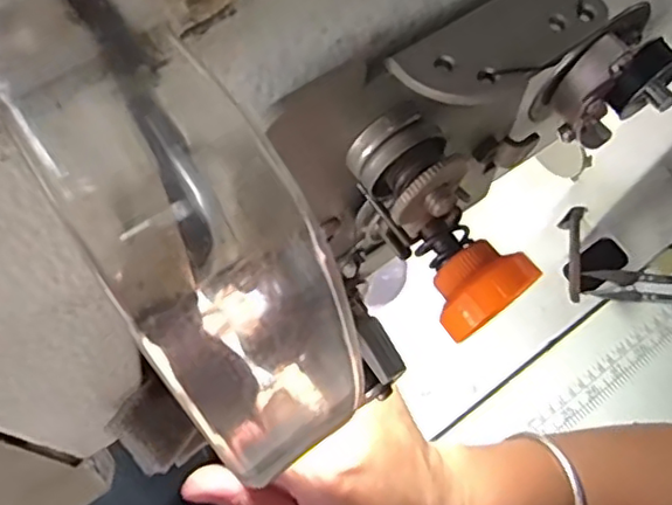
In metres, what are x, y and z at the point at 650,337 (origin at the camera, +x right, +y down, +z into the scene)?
(0.234, 0.063, 0.509)

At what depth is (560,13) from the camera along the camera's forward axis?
109 millimetres

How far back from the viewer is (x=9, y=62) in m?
0.084

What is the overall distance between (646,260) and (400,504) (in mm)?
341

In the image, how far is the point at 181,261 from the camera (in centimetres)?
8.2

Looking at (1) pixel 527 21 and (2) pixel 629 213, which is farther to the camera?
(2) pixel 629 213

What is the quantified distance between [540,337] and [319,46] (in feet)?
1.456

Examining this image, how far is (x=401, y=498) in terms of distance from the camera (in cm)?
29.9

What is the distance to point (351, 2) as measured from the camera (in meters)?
0.103

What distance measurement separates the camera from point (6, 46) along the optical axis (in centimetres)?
8.5

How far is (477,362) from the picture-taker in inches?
19.94

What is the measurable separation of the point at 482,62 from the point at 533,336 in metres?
0.434

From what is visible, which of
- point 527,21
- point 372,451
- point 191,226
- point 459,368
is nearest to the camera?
point 191,226

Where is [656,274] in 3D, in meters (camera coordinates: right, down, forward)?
(0.248, 0.017, 0.527)

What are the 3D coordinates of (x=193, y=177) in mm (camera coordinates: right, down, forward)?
(-17, -9, 85)

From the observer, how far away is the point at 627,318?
516 millimetres

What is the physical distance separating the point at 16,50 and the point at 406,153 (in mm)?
61

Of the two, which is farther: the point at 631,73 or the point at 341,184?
the point at 631,73

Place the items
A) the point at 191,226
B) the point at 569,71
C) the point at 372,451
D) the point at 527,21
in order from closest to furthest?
1. the point at 191,226
2. the point at 527,21
3. the point at 569,71
4. the point at 372,451

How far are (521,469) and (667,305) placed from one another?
24.5cm

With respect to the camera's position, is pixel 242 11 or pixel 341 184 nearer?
pixel 242 11

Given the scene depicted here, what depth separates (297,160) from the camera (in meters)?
0.120
